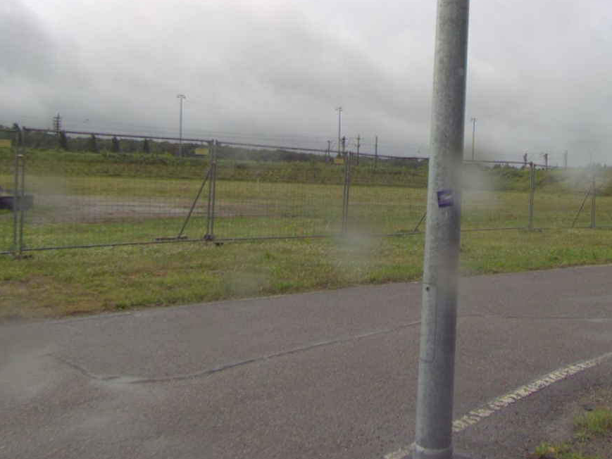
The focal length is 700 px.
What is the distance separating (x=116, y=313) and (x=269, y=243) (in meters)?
7.00

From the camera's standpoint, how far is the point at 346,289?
27.5 ft

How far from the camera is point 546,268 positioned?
11000 millimetres

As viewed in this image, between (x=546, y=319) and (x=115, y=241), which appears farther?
(x=115, y=241)

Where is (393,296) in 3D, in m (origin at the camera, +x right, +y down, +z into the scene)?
(1.01, 0.74, 7.99)

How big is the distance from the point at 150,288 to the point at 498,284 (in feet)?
14.8

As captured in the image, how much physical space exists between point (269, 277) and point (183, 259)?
2519 mm

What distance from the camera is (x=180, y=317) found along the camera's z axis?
6604 mm

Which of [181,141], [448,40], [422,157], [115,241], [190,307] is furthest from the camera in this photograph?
[422,157]

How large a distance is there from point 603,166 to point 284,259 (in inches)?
613

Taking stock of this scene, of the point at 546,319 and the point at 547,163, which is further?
the point at 547,163

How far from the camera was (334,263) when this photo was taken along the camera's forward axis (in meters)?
10.4

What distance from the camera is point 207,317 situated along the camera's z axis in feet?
21.8

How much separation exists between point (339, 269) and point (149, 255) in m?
3.16

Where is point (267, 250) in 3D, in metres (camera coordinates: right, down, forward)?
(-0.58, 0.32, 11.28)

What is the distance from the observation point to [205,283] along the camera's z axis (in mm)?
8282

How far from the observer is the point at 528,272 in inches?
406

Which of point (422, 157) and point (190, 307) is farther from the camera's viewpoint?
point (422, 157)

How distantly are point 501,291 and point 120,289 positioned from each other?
4.58 metres

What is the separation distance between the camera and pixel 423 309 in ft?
23.9

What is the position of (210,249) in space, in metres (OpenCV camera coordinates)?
(-1.61, 0.33, 12.24)

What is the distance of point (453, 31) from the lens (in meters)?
3.09

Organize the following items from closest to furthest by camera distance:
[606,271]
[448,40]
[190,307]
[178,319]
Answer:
[448,40]
[178,319]
[190,307]
[606,271]
